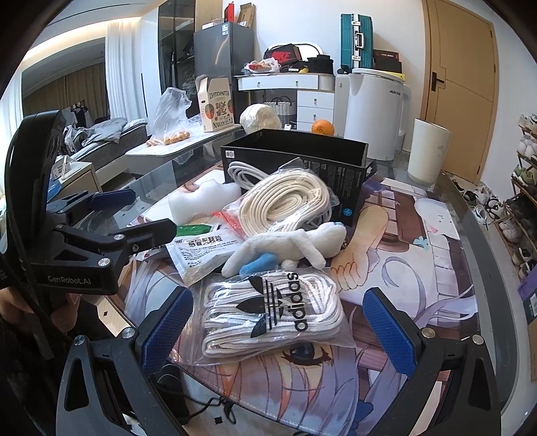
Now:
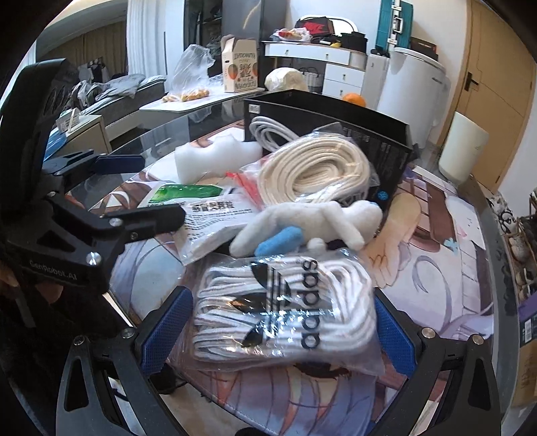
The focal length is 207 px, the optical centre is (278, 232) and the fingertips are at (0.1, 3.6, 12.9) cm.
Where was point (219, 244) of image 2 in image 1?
[213, 269]
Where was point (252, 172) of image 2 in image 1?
[233, 209]
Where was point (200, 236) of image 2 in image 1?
[198, 264]
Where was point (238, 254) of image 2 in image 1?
[228, 275]
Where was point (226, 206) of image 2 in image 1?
[215, 240]
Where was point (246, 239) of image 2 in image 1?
[233, 264]
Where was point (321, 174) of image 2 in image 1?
[288, 203]
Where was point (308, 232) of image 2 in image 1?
[281, 256]
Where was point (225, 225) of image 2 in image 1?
[216, 253]
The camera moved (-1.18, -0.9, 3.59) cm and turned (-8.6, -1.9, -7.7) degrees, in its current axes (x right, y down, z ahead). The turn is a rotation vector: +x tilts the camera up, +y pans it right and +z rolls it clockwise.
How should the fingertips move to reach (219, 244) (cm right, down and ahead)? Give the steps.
In image 1: (213, 269)
Lens distortion: too large to triangulate
Depth ≈ 12.8 cm
Right of the camera ≈ -3.8 cm
Down from the camera ≈ 0.8 cm
From the fingertips = (right, down, depth) - fingertips = (-3.8, 0.8, 12.8) - (0.1, 3.6, 12.9) = (-3.9, -2.8, -0.1) cm
Between the fingers? no
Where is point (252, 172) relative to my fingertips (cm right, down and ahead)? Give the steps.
In image 1: (233, 209)
Lens distortion: small
Corrected for the turn = (233, 209) rotated by (8.6, 1.9, 7.7) degrees = (245, 172)
Shift in x = 245 - 252 = -7 px, too small to triangulate
Depth ≈ 16.7 cm
Right of the camera ≈ -2.2 cm
Down from the camera ≈ -5.0 cm
From the fingertips = (right, down, depth) - fingertips = (-2.2, -5.0, 16.7) - (0.1, 3.6, 12.9) = (-2.3, -8.6, 3.8) cm
Between the fingers? no
